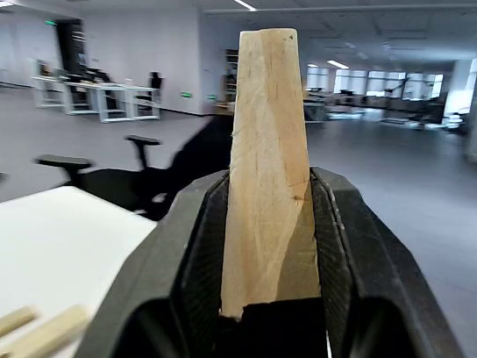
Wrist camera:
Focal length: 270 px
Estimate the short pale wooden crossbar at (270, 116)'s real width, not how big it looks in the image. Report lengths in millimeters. 29 millimeters
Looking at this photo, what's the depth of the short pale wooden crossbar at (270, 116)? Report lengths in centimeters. 10.6 centimeters
